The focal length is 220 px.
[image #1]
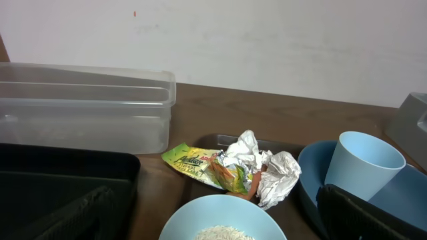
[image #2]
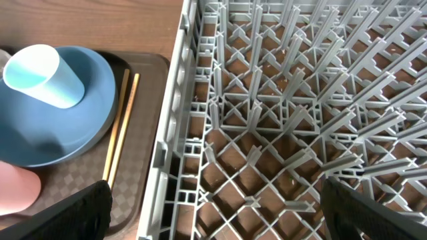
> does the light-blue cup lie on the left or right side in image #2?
left
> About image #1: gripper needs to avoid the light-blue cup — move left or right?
left
